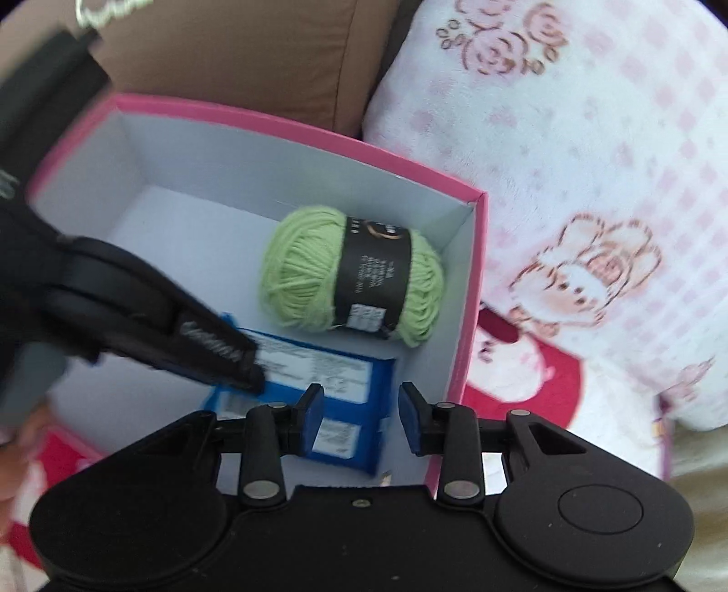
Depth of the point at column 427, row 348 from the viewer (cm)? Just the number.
20.0

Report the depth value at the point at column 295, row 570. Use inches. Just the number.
1.5

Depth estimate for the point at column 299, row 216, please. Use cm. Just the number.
19.5

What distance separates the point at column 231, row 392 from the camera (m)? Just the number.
0.191

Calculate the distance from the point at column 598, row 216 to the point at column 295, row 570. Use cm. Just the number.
23.6

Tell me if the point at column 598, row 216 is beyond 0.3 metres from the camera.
no

